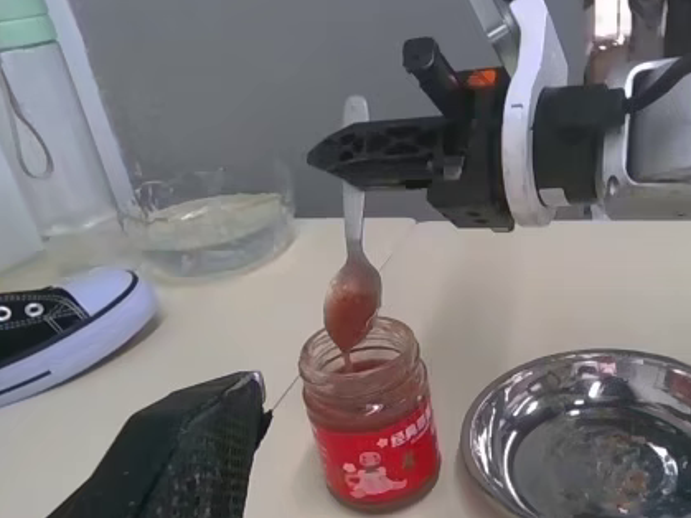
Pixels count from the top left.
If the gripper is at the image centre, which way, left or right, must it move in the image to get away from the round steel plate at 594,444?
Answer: left
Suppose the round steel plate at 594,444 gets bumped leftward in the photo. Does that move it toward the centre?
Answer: yes
